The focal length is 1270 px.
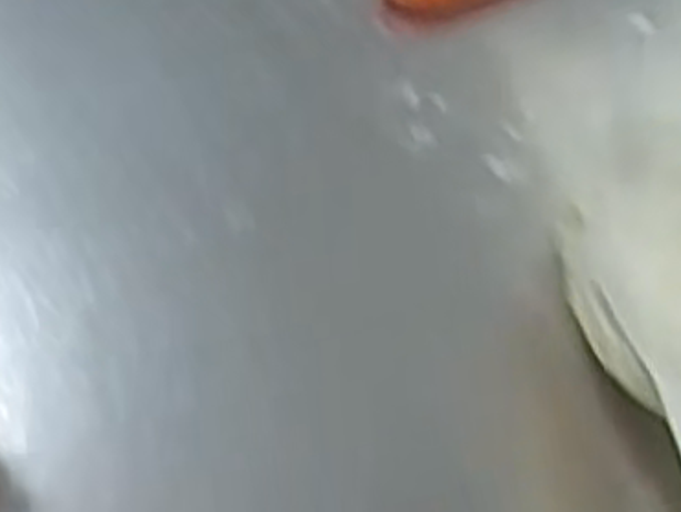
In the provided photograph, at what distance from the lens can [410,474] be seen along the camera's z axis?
1.556ft

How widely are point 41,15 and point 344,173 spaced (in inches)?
7.08

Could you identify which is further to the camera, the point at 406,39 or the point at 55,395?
the point at 406,39

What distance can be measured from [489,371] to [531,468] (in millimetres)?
41

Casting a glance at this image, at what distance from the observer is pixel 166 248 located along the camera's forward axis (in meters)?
0.525

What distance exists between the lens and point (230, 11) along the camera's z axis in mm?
611

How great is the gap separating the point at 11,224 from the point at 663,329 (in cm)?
27.1

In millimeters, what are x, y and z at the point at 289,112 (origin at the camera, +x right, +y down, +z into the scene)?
(-23, -64, 571)

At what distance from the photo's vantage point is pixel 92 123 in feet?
1.877

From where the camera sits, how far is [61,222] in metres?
0.535

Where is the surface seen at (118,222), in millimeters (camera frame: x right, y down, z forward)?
(-94, -14, 535)

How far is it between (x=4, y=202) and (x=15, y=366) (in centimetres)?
8.5

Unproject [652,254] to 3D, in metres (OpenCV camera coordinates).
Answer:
(0.107, -0.001, 0.441)

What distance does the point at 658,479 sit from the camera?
0.485 m

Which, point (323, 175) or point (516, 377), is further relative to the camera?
point (323, 175)

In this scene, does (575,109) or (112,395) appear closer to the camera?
(112,395)

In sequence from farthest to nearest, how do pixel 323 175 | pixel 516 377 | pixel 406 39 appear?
1. pixel 406 39
2. pixel 323 175
3. pixel 516 377

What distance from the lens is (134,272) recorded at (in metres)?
0.519

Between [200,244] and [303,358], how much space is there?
6.9 cm

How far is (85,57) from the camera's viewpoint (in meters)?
0.596

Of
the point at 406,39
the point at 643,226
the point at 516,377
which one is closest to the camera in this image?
the point at 643,226

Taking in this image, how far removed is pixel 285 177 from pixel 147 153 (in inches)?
2.49

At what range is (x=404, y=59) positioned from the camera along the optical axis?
0.596 meters
